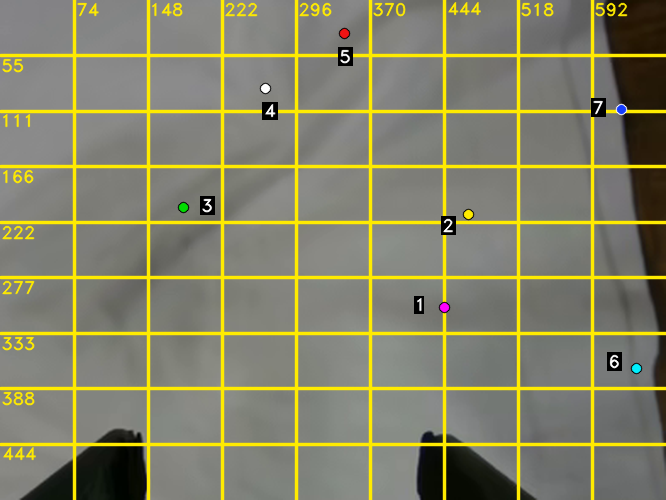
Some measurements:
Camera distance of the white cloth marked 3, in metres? Roughly 0.166m from the viewpoint.
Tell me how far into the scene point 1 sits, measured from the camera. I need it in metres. Approximately 0.150m.
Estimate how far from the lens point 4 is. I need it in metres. Depth: 0.159m.
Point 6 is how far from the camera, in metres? Its depth is about 0.140m.
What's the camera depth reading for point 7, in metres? 0.140m, roughly.
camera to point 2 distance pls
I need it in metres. Maybe 0.148m.
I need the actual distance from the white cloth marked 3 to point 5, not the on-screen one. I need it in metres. I'd say 0.069m.
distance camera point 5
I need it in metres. Somewhere near 0.153m.
